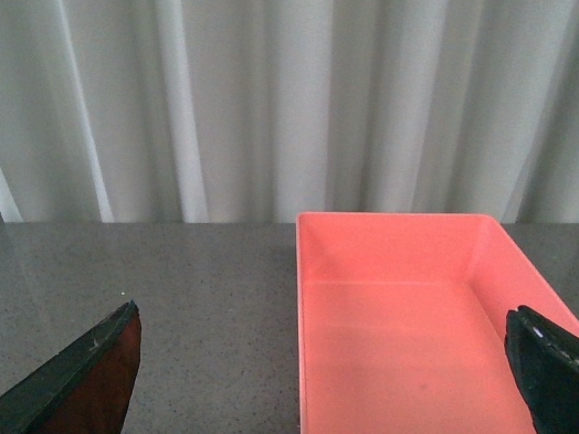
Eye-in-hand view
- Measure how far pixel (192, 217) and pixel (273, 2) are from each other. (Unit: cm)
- 34.9 cm
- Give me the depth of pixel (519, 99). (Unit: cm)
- 60.9 cm
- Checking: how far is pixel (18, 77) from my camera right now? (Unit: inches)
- 24.3 in
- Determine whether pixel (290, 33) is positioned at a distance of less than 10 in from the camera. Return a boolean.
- False
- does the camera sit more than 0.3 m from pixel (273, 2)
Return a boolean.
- True
